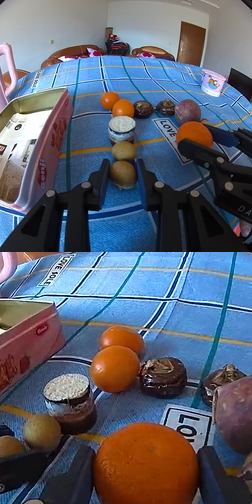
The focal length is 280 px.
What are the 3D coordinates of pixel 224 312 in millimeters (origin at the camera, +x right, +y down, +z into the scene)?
(118, -80, 316)

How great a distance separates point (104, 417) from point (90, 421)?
0.01 metres

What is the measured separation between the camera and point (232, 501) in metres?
0.07

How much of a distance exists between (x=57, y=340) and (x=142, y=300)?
0.14 metres

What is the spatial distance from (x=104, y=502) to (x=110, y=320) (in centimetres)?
26.0

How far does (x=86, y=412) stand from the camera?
0.18m

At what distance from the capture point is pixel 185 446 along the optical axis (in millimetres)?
108

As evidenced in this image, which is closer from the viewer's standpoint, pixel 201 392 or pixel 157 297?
pixel 201 392

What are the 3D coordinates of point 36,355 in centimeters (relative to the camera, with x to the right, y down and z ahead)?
(-8.8, -2.2, 26.4)

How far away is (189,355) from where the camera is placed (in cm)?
25.4

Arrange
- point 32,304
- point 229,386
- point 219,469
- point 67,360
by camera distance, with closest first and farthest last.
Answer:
point 219,469 < point 229,386 < point 67,360 < point 32,304

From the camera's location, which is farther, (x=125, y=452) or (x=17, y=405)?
(x=17, y=405)

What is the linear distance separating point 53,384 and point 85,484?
4.19 inches

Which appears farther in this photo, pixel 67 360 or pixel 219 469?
pixel 67 360

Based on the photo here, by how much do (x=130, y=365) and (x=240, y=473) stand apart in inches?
4.56

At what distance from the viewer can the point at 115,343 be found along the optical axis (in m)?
0.24

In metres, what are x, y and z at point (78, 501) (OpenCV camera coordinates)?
(-0.016, 0.040, 0.083)

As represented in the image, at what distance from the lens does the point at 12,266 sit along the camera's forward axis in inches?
16.76

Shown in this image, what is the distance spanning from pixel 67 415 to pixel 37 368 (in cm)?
10.4

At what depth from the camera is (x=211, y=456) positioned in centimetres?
10.1

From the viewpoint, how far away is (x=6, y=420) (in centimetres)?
20.1

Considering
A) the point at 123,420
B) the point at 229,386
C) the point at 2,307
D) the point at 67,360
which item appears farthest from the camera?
the point at 2,307

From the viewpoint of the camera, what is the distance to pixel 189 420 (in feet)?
0.61
